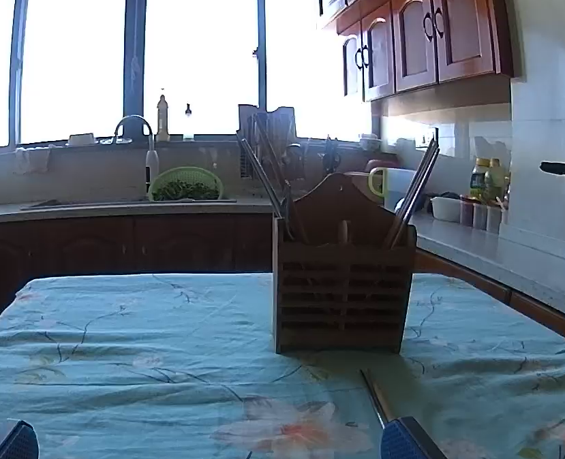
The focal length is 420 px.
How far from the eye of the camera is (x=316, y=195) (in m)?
0.50

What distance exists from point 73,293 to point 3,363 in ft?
0.83

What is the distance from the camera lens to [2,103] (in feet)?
6.17

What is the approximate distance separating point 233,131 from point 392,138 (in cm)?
89.2

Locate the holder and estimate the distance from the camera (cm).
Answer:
[343, 281], 44.8 cm

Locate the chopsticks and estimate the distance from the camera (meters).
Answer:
(375, 397), 0.367 meters

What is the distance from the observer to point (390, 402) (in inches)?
14.10

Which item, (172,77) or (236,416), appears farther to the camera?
(172,77)

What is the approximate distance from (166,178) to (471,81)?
4.196 feet

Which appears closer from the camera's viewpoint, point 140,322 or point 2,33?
point 140,322

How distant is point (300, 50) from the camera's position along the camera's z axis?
7.642ft

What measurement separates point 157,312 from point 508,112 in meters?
1.42

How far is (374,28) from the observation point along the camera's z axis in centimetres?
185.8

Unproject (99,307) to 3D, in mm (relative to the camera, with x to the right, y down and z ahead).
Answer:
(-258, 107, 560)

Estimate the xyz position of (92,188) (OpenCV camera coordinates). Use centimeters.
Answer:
(-91.3, -22.5, 195.2)

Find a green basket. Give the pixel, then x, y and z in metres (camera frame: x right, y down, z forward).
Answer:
(187, 186), at (-0.401, -0.190, 1.806)

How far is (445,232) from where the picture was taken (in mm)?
1097

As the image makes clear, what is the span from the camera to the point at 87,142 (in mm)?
1921

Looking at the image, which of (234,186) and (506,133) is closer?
(506,133)

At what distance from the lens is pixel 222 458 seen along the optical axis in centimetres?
27.1
